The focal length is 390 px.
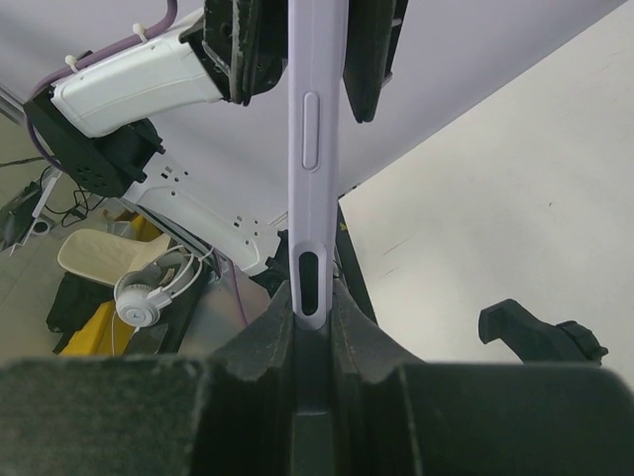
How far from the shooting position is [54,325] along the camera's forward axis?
97.15 inches

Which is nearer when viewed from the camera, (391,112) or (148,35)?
(148,35)

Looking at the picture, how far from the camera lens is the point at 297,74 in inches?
3.46

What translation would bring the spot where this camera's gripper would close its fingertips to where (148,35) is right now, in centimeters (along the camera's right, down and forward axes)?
(-13.8, -18.8, 16.4)

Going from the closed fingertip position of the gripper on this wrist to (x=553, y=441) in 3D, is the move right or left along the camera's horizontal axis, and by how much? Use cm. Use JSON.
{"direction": "right", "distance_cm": 2.0}

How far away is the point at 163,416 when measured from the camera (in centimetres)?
3.1

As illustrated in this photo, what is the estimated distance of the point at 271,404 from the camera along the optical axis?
62 mm

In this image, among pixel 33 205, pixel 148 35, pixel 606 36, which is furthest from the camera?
pixel 33 205

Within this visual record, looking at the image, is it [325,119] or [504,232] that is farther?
[504,232]

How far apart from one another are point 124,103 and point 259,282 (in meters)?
0.278

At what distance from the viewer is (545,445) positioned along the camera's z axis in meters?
0.030

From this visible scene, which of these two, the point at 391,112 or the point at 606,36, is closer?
the point at 606,36

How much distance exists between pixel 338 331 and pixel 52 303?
3.083 metres

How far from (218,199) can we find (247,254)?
0.079 meters

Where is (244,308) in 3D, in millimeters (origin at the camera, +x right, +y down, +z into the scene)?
(-147, 130, 768)

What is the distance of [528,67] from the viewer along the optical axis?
0.749m

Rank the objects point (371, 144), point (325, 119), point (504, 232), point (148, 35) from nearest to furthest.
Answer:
point (325, 119) < point (148, 35) < point (504, 232) < point (371, 144)

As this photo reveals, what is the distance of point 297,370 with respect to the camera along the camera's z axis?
109 mm

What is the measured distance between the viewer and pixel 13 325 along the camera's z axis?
2376 mm

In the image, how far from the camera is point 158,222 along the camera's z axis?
0.838m

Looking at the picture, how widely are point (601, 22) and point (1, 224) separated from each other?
1045mm

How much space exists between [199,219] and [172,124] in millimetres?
348

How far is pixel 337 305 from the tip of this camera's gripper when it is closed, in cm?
3.6

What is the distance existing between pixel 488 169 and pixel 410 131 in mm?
255

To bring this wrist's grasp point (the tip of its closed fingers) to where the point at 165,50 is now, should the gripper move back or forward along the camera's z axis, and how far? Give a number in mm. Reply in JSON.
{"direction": "forward", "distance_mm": 141}

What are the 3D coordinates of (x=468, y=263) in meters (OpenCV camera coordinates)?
(0.199, 0.026, 0.511)

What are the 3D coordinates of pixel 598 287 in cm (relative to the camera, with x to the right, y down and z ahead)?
(29.1, 4.5, 39.7)
